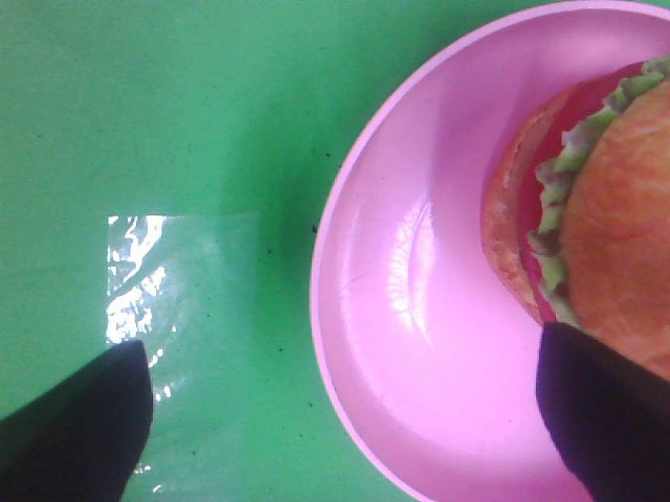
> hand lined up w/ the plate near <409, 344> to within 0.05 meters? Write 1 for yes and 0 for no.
0
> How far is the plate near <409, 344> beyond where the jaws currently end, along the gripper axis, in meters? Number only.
0.091
